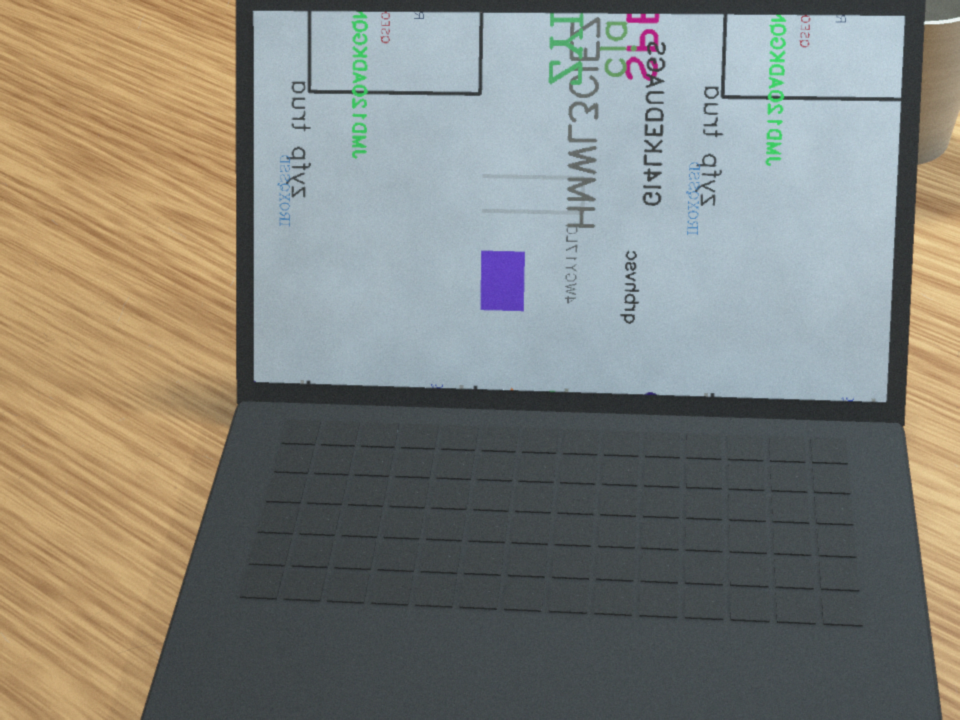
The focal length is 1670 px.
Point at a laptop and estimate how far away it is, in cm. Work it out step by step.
Position in the image: (566, 368)
Edge pixels: (236, 360), (907, 360)
Apparent size = 907 - 236 = 671 px
Actual size ≈ 31.9 cm
Distance from the camera = focal length * actual size / apparent size = 1670 * 31.9 / 671 = 79.4 cm
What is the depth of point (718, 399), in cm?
78.7
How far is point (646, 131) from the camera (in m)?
0.774
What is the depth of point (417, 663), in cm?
68.6
